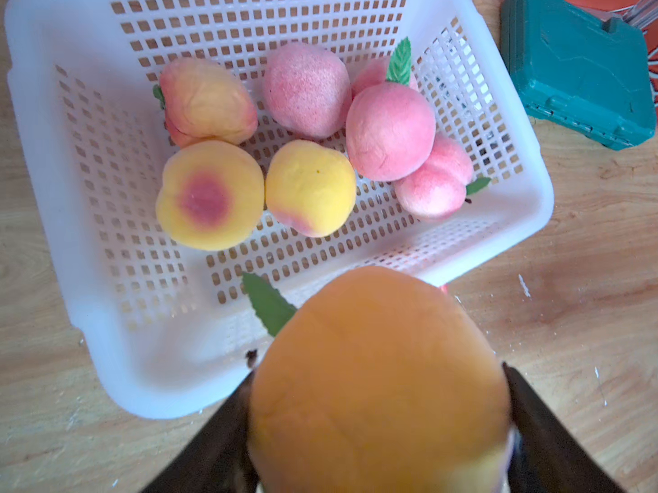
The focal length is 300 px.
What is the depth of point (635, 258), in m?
0.449
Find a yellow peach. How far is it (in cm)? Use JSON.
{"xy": [209, 198], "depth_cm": 21.3}
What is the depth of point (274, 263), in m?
0.286
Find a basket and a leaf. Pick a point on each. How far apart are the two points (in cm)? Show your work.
Basket: at (98, 24), depth ≈ 20.8 cm
Leaf: at (399, 65), depth ≈ 24.5 cm
Difference in the image plane ≈ 21.0 cm
Depth difference = 24.5 − 20.8 = 3.7 cm
Straight-line distance = √(difference in the image plane² + depth difference²) = √(21.0² + 3.7²) = 21.3 cm
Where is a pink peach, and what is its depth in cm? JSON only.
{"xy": [305, 85], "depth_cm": 25.7}
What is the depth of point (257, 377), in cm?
7.8
